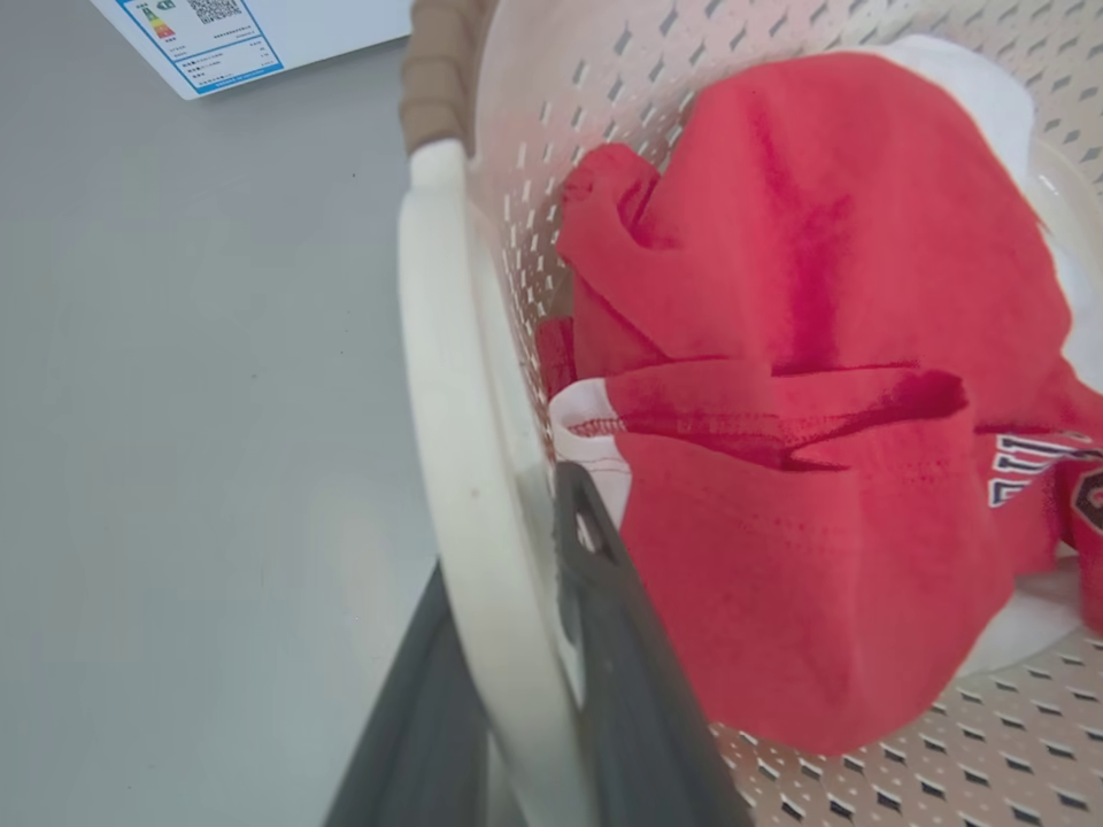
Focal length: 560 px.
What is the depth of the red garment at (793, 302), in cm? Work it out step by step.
Real size ≈ 17.3 cm
Edge pixels: (696, 102), (964, 655)
Apparent size = √((964 − 696)² + (655 − 102)²) = 615 px
Distance = focal length × real size / apparent size = 560 × 17.3 / 615 = 15.8 cm
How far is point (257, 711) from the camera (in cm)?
21.8
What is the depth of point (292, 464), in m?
0.225
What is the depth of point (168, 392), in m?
0.226
